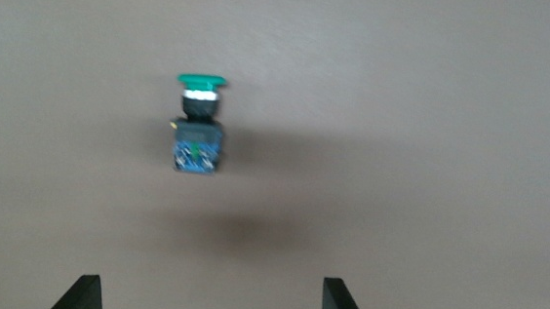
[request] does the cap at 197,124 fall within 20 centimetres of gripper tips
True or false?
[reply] true
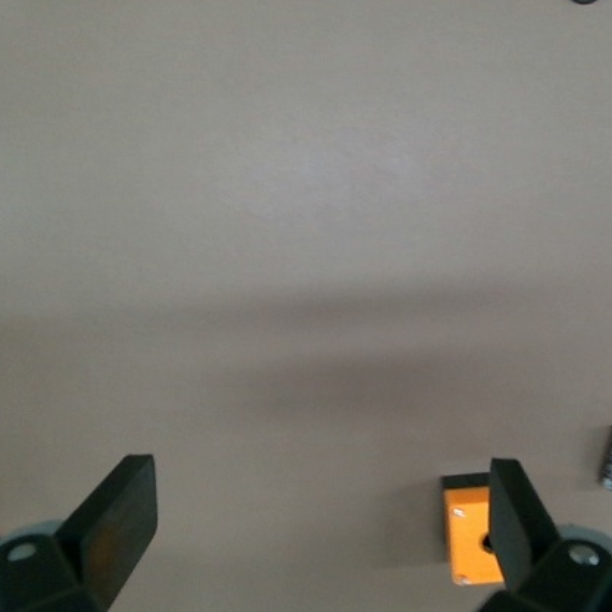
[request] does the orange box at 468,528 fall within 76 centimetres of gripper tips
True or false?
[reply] true
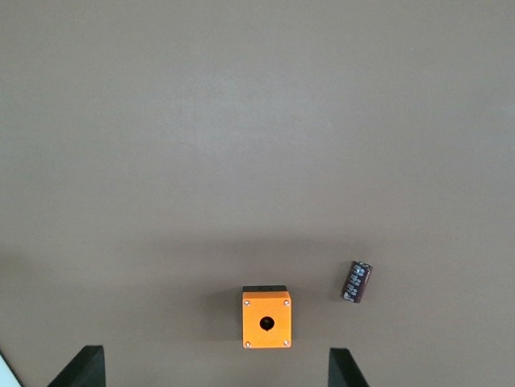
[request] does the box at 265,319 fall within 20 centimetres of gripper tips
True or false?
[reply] false
